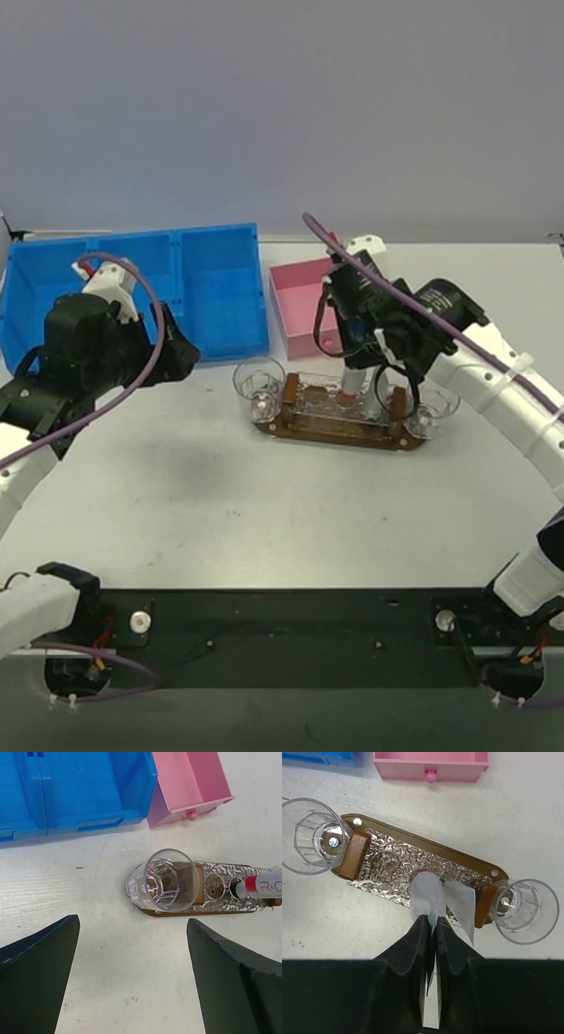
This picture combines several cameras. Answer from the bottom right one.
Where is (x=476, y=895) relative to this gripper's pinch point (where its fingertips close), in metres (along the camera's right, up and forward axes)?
(0.064, 0.015, 0.146)

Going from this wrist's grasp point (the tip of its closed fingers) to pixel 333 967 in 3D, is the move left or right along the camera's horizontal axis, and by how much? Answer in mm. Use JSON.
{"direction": "left", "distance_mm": 18}

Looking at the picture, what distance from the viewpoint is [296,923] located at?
39.3cm

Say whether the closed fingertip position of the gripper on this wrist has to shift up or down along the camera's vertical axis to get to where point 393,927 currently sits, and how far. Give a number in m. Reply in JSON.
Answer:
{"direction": "down", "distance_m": 0.041}

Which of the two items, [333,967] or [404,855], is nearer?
[333,967]

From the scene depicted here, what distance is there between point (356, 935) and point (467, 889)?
0.24 metres

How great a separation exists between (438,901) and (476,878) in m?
0.16

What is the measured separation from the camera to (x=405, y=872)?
290 mm

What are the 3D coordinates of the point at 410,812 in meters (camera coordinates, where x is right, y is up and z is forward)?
(-0.019, 0.127, 0.368)

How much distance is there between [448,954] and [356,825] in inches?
11.97

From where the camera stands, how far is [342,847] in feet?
0.86

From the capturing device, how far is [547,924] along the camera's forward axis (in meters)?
0.29

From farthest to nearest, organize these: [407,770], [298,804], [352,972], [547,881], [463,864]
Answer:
[547,881] → [463,864] → [407,770] → [298,804] → [352,972]

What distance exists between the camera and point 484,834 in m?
0.38

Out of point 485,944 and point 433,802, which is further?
point 485,944

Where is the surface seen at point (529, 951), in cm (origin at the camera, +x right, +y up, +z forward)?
(19.4, -10.6, 40.9)

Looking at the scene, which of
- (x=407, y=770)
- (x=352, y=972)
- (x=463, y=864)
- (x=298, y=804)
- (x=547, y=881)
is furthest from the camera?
(x=547, y=881)

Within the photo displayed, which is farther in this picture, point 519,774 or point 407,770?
point 519,774

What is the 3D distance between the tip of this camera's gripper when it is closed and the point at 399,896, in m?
0.15

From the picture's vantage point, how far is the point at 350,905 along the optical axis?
390mm

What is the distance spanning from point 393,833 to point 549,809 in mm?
259

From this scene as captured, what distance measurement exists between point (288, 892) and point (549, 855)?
1.437 feet

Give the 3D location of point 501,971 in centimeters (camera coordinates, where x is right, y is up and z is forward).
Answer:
(1.1, -1.1, 3.2)

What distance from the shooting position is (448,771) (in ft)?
1.04

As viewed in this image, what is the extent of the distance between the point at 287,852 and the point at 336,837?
79 mm

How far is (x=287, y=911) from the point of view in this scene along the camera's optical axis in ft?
1.28

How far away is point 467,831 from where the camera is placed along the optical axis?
0.38 metres
